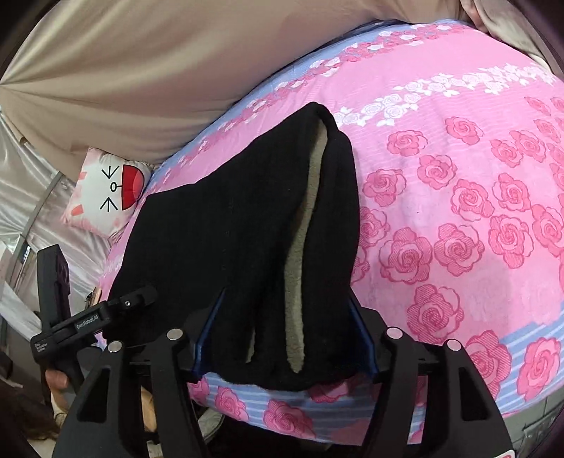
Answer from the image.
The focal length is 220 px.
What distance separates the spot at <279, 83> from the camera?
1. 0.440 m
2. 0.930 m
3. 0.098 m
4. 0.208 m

1. 0.440 m

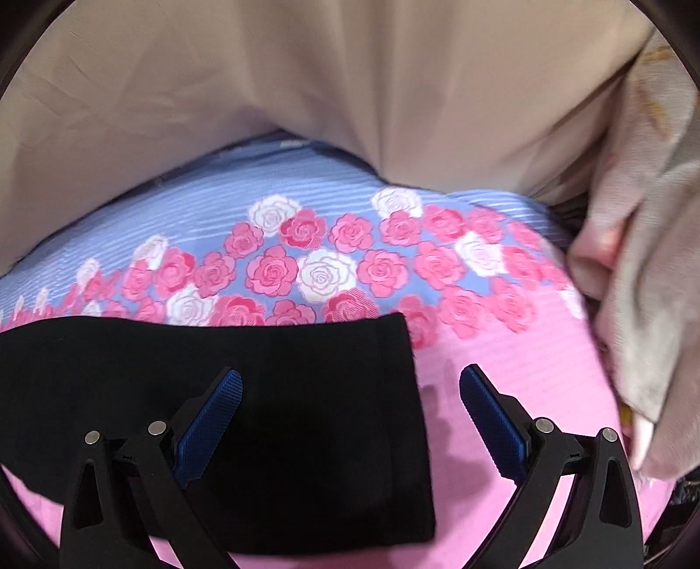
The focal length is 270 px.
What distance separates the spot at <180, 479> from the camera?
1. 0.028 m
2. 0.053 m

2. 0.053 m

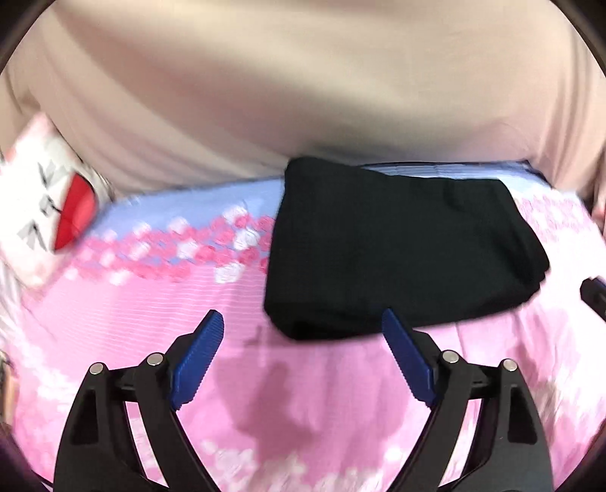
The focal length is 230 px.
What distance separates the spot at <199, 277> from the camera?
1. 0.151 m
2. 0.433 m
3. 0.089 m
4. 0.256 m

4. 0.256 m

